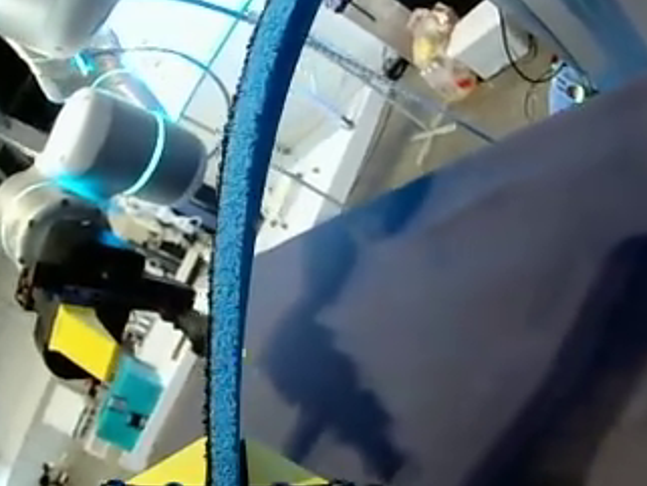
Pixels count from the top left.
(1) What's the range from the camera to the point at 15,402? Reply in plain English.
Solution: The distance between the camera and the point at 15,402 comes out to 206.9 in.
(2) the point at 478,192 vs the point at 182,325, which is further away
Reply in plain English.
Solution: Between the point at 182,325 and the point at 478,192, the one that lies farther from the camera is the point at 478,192.
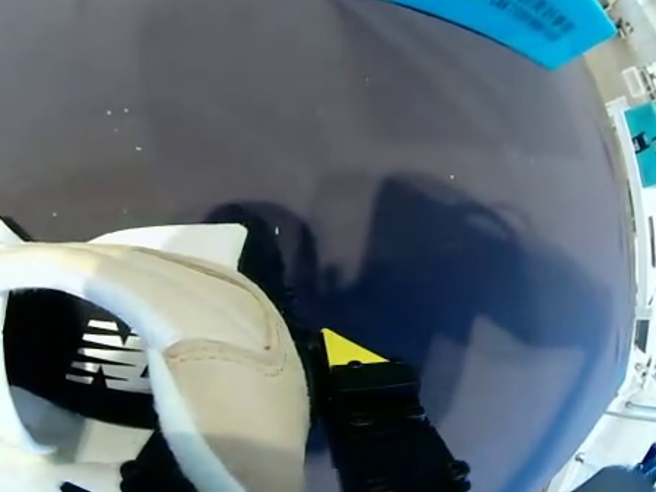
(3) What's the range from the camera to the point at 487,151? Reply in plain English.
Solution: The distance between the camera and the point at 487,151 comes out to 8.9 in.
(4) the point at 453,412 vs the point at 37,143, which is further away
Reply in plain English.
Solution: Between the point at 37,143 and the point at 453,412, the one that lies farther from the camera is the point at 453,412.
